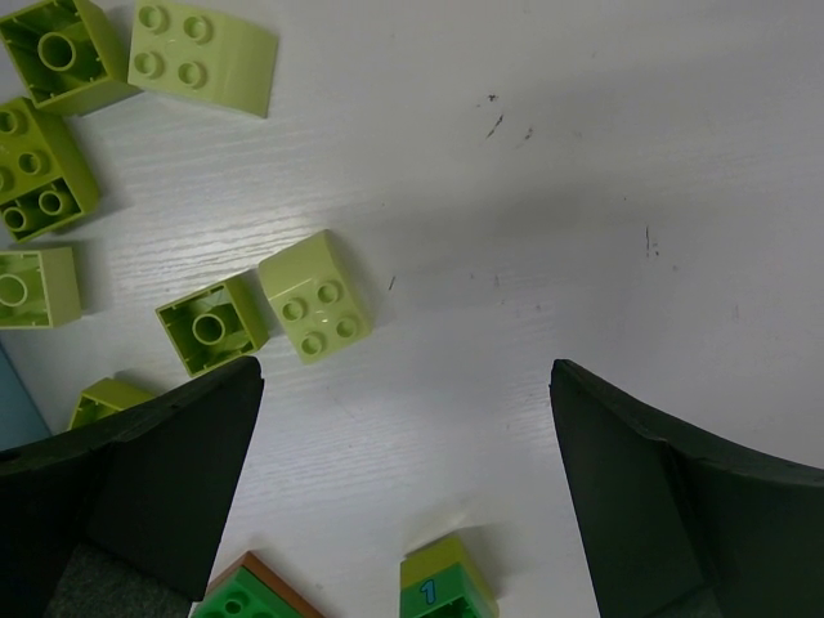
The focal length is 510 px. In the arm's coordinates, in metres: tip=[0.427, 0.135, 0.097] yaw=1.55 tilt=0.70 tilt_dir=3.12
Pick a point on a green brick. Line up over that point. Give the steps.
Green brick: pixel (316, 303)
Spot straight below the gripper: (411, 316)
Offset right in the picture: about -0.037 m
Offset up in the picture: about 0.009 m
Picture right, in the arm's axes = (cos(yaw), sin(yaw)) = (cos(1.55), sin(1.55)) = (0.021, 1.000)
Picture up, in the arm's axes = (-sin(yaw), cos(yaw)) = (-1.000, 0.021)
Move = offset right * picture right + offset up * picture up = -0.037 * (0.021, 1.000) + 0.009 * (-1.000, 0.021) = (-0.010, -0.037) m
New position = tip + move = (0.427, 0.135) + (-0.010, -0.037) = (0.417, 0.098) m
Distance to move = sqrt((-0.010)^2 + (-0.037)^2) = 0.038 m
Lined up before the move (within 0.02 m)? 0.038 >= 0.02, so no
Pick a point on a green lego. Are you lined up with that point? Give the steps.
Green lego: pixel (39, 280)
Spot straight below the gripper: (411, 316)
Offset right in the picture: about -0.148 m
Offset up in the picture: about 0.019 m
Picture right, in the arm's axes = (cos(yaw), sin(yaw)) = (cos(1.55), sin(1.55)) = (0.021, 1.000)
Picture up, in the arm's axes = (-sin(yaw), cos(yaw)) = (-1.000, 0.021)
Move = offset right * picture right + offset up * picture up = -0.148 * (0.021, 1.000) + 0.019 * (-1.000, 0.021) = (-0.022, -0.148) m
New position = tip + move = (0.427, 0.135) + (-0.022, -0.148) = (0.405, -0.013) m
Distance to move = sqrt((-0.022)^2 + (-0.148)^2) = 0.150 m
Lined up (within 0.02 m)? 0.150 >= 0.02, so no
